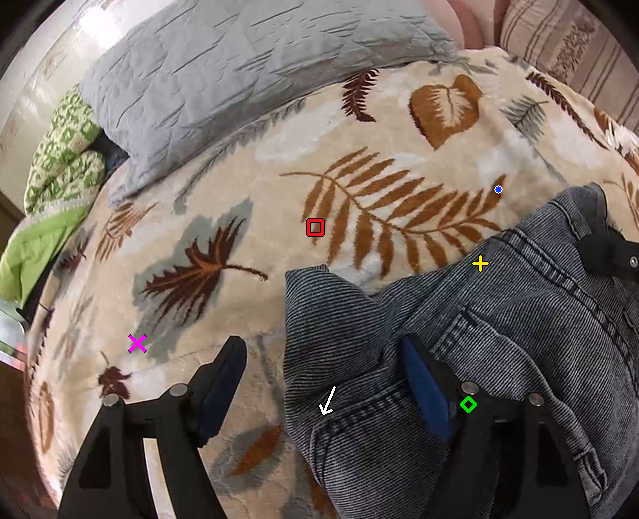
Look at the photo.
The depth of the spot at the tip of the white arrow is 3.6 inches.
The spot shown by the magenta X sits 6.7 inches from the camera.
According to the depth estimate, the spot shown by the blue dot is 6.1 inches from the camera.
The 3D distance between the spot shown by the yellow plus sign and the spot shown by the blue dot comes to 3.5 inches.
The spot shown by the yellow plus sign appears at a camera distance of 4.6 inches.
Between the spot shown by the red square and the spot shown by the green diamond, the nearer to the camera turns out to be the spot shown by the green diamond.
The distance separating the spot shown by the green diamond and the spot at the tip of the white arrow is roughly 2.4 inches.
